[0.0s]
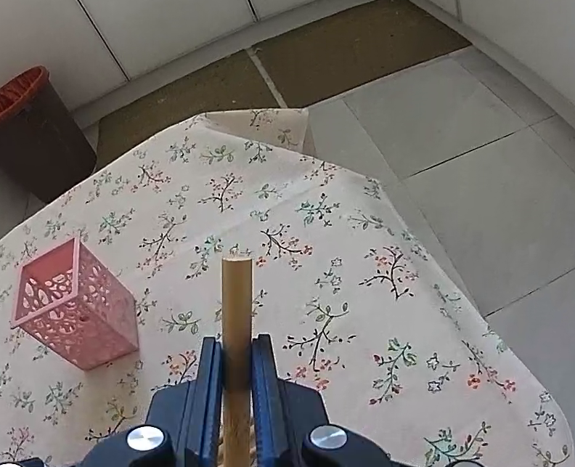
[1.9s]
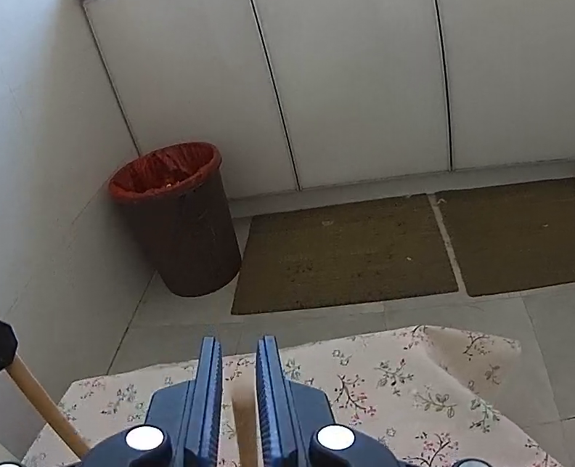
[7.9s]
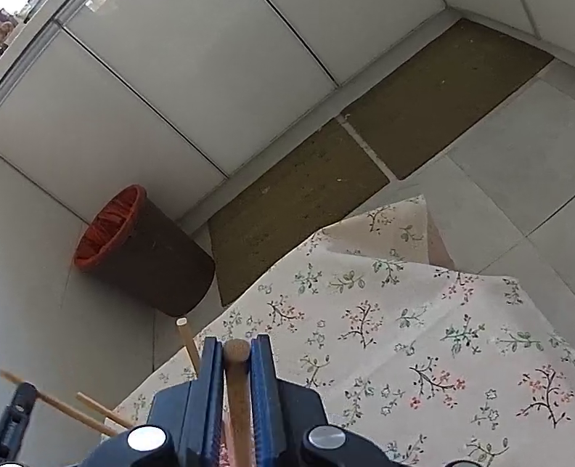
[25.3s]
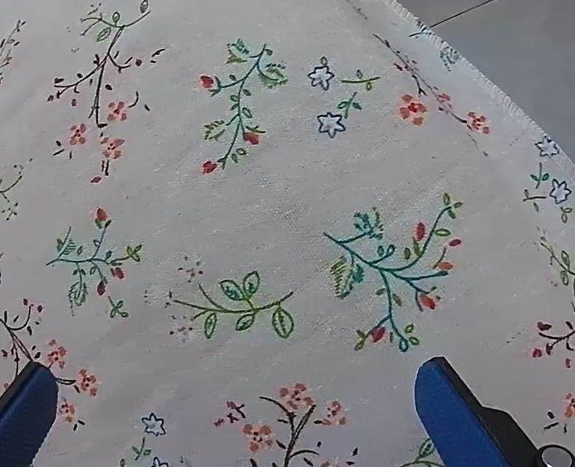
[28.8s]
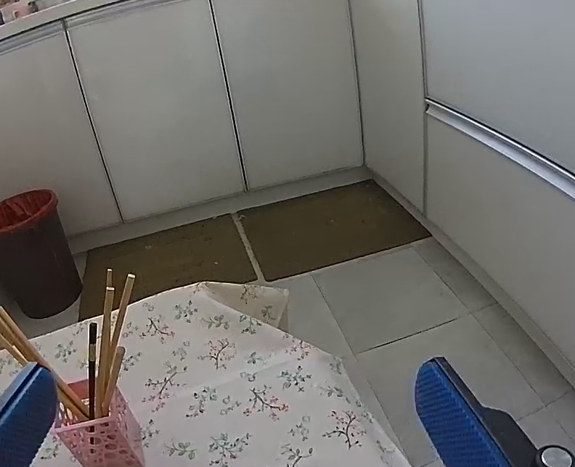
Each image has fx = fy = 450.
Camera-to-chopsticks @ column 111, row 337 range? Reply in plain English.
In this image, the depth of the chopsticks @ column 111, row 337 is roughly 42.0 cm.
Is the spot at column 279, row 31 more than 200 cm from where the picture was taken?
nope
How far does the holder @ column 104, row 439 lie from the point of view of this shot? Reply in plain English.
The holder @ column 104, row 439 has a depth from the camera of 40.9 cm.
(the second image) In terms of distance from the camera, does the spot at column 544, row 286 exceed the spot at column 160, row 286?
nope
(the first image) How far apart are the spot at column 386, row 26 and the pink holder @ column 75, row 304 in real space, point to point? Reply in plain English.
The distance separating the spot at column 386, row 26 and the pink holder @ column 75, row 304 is roughly 109.2 cm.
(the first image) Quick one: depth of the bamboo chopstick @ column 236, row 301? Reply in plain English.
The depth of the bamboo chopstick @ column 236, row 301 is 11.7 cm.
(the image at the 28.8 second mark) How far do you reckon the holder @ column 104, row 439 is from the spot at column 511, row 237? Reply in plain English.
The straight-line distance between the holder @ column 104, row 439 and the spot at column 511, row 237 is 78.8 cm.
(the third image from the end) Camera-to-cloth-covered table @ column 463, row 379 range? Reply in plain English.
Measured from the camera, the cloth-covered table @ column 463, row 379 is 35.7 cm away.
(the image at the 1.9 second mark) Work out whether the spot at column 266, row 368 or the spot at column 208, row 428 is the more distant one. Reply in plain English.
Checking the spot at column 266, row 368 against the spot at column 208, row 428, the farther from the camera turns out to be the spot at column 266, row 368.
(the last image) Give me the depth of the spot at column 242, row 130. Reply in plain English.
Seen from the camera, the spot at column 242, row 130 lies at a depth of 131.0 cm.
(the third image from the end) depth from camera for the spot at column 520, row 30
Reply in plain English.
The range from the camera to the spot at column 520, row 30 is 83.4 cm.
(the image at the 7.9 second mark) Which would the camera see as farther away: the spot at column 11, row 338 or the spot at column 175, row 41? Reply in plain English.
Checking the spot at column 11, row 338 against the spot at column 175, row 41, the farther from the camera turns out to be the spot at column 175, row 41.
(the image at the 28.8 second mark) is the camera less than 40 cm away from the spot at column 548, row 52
nope
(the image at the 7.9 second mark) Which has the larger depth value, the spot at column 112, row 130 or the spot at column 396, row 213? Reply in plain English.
When the spot at column 112, row 130 and the spot at column 396, row 213 are compared by camera distance, the farther is the spot at column 112, row 130.
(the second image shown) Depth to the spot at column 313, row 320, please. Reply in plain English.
From where the picture was taken, the spot at column 313, row 320 is about 90.7 cm away.
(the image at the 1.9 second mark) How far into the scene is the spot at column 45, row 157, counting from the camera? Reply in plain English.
The distance from the camera to the spot at column 45, row 157 is 76.5 cm.
